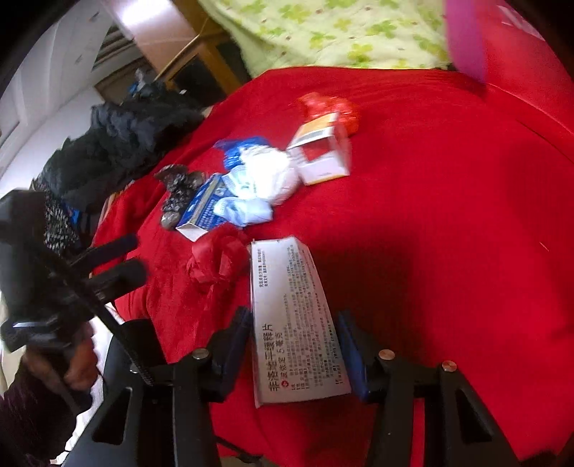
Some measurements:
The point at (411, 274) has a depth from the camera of 13.2 cm.
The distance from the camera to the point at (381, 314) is 12.7 cm.
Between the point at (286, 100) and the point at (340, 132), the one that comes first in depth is the point at (340, 132).
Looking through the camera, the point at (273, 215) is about 22.7 cm away.
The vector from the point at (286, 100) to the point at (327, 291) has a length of 54.5 cm.
